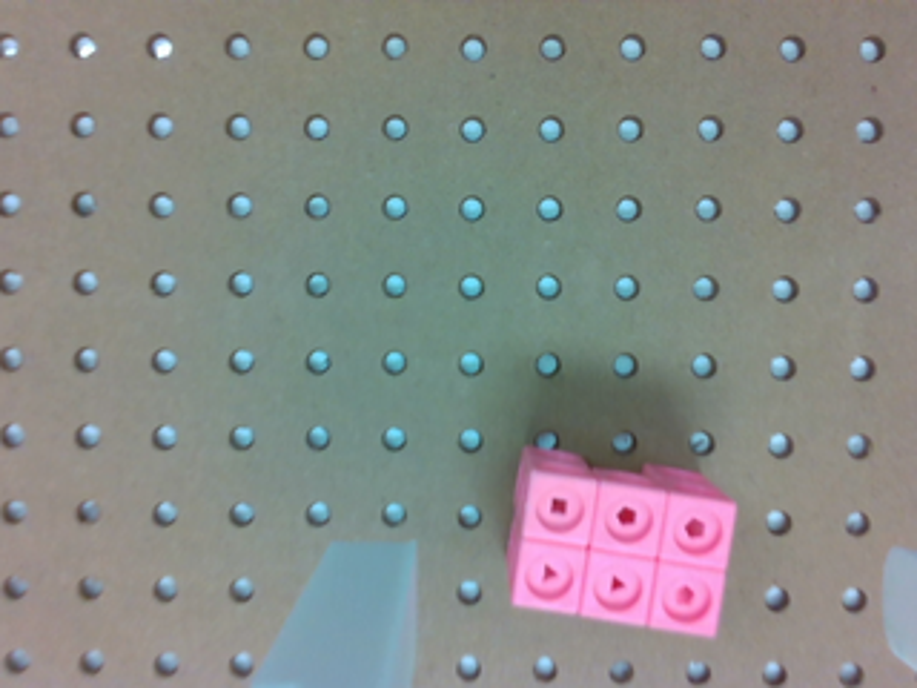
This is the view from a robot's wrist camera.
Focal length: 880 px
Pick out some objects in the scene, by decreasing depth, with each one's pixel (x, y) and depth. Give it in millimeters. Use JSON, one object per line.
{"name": "pink plastic block", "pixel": [531, 457], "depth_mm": 262}
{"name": "pink plastic block", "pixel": [557, 503], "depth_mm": 249}
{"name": "pink plastic block", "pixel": [686, 600], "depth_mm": 247}
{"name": "pink plastic block", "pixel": [629, 517], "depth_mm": 246}
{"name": "pink plastic block", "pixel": [700, 523], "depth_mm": 245}
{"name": "pink plastic block", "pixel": [617, 586], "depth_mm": 244}
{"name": "pink plastic block", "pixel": [543, 574], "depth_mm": 243}

